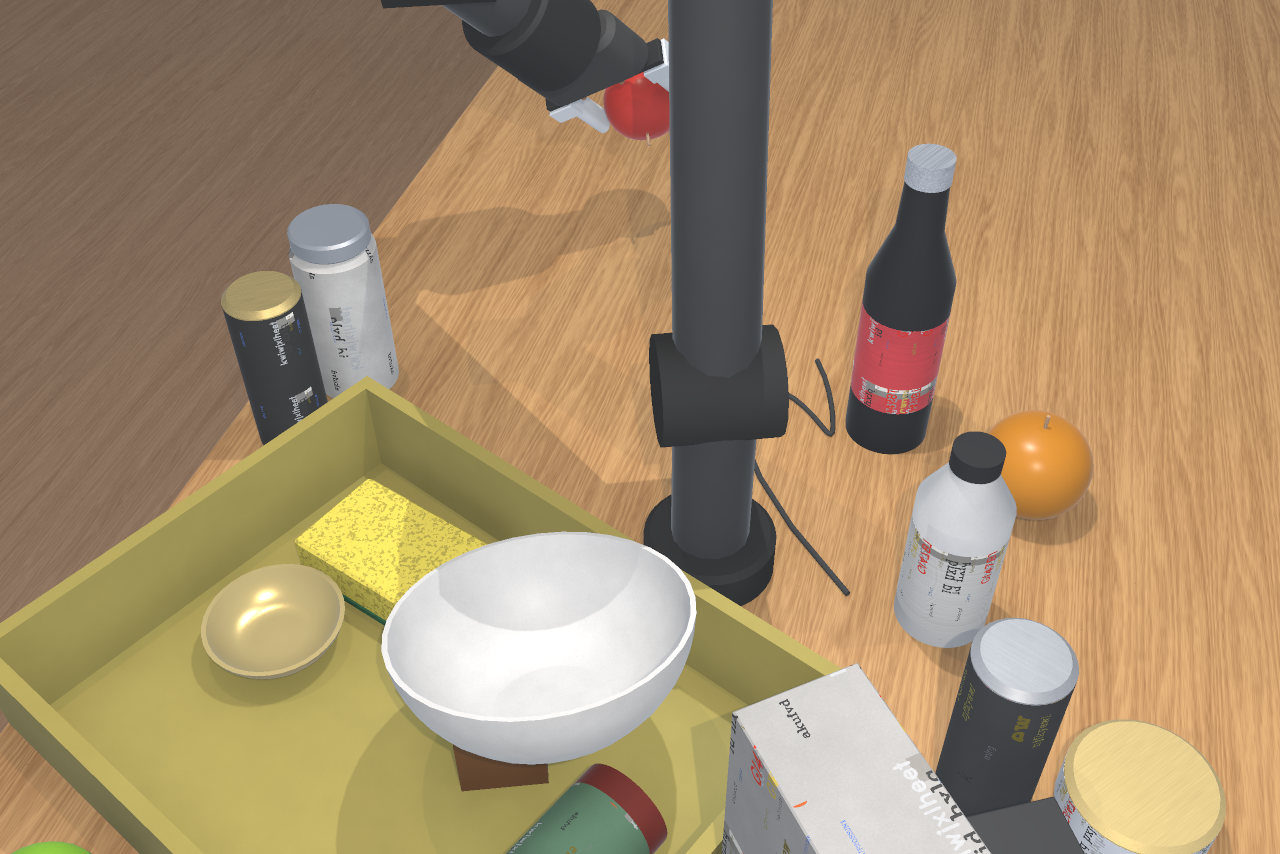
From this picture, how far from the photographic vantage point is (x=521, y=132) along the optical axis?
49.80 inches

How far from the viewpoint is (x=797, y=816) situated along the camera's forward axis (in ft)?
1.584

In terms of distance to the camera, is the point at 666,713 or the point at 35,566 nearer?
the point at 666,713

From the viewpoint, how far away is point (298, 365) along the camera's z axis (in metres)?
0.881

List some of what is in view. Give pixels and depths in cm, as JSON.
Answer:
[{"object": "bowl", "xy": [273, 621], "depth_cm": 81.4}, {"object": "can", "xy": [1139, 791], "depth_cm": 69.1}]

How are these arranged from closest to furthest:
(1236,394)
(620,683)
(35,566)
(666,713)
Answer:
1. (620,683)
2. (666,713)
3. (1236,394)
4. (35,566)

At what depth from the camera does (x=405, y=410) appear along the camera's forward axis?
33.78 inches

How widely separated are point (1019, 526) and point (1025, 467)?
5.8 cm

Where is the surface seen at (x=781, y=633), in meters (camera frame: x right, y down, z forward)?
(0.080, 0.117, 0.720)

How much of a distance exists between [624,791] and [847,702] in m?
0.191

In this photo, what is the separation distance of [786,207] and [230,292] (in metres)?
0.524

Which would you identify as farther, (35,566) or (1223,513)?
(35,566)

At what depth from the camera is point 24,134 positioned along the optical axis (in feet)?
8.653

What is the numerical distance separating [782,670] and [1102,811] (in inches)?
7.26

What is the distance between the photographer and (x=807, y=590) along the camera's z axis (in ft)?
2.753

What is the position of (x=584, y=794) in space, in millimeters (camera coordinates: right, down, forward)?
(-29, 192, 667)

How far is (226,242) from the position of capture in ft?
7.717

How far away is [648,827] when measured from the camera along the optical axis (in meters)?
0.665
